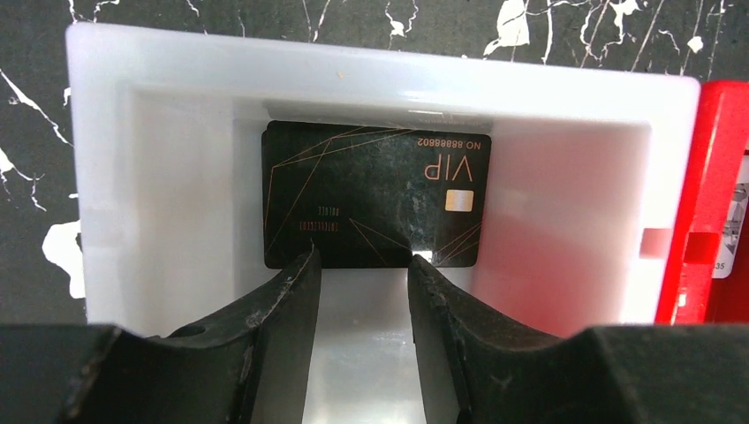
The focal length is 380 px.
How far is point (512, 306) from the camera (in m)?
0.141
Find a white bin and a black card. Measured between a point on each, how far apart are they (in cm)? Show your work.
White bin: at (175, 90), depth ≈ 8.7 cm
Black card: at (373, 190), depth ≈ 14.5 cm
Gap across the image ≈ 5.0 cm
Depth gap = 14.5 - 8.7 = 5.8 cm
Total distance = √(gap across the image² + depth gap²) = √(5.0² + 5.8²) = 7.7 cm
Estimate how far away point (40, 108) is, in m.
0.133
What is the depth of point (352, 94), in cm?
9.0
